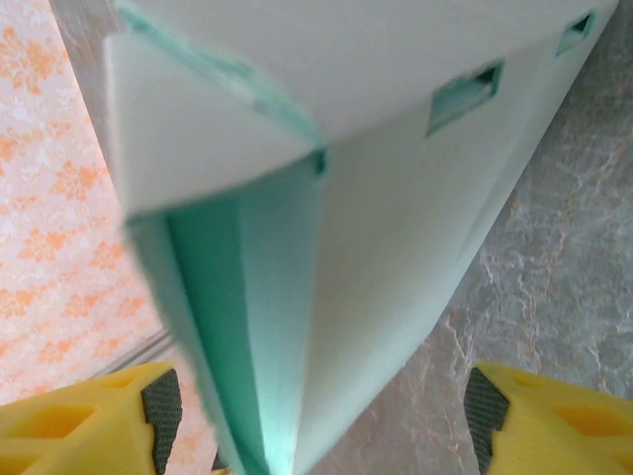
How long would a straight line from the point at [596, 337] to the point at [33, 28] be? Use cm. Answer in a sentence. -> The estimated distance from the point at [33, 28] to the point at [596, 337] is 47.0 centimeters.
How long would a straight line from the point at [542, 460] to the point at [587, 210] be? Use cm. Answer in a sentence. -> The estimated distance from the point at [587, 210] to the point at [542, 460] is 8.4 centimeters.
How long would a straight line from the point at [91, 92] to the point at [456, 461] be? Use cm. Answer in a sentence. -> The estimated distance from the point at [456, 461] to the point at [91, 92] is 43.9 centimeters.
I want to know how far the point at [33, 28] is from the camera. Use cm. Answer in a sentence. -> The z-distance from the camera to the point at [33, 28] is 34.6 centimeters.
Give the depth of the point at [587, 210] relative to the camera. Use cm. Answer in a sentence. -> The point at [587, 210] appears at a camera distance of 11.7 centimeters.
